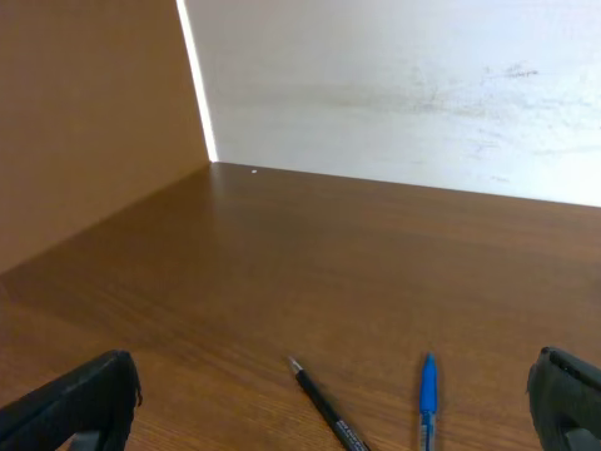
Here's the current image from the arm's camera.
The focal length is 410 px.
Estimate, in the real 3D scene, the distance from the black pen @ <326, 407> to the blue pen @ <426, 395>. Use cm. Number only.

7

In this picture, how far from the camera is the blue pen @ <426, 395> (cm)? Number only.

28

Find the depth of the black pen @ <326, 407>. Use cm. Number only.

29

Say the depth of pixel <405, 135>. Use cm. Number only.

61

Depth of pixel <537, 401> from the viewer (cm)? Number only.

9

Depth reading at pixel <90, 357> (cm)? Number only.

36

